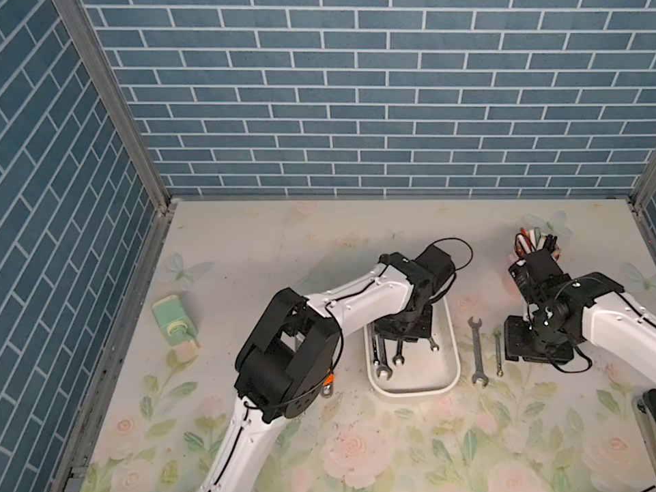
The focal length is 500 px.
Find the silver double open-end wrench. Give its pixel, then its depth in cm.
(478, 377), 93.3 cm
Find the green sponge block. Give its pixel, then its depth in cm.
(174, 321), 93.4 cm
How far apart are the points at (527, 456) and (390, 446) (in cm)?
23.3
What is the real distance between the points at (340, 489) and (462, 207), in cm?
69.9
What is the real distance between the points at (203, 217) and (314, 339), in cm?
75.7
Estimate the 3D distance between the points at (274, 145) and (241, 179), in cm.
14.1
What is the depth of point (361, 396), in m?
0.915
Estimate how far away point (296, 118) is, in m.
1.090
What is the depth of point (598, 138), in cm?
113.5
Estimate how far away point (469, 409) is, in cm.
90.2
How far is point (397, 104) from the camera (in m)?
1.058
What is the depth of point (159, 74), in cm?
101.0
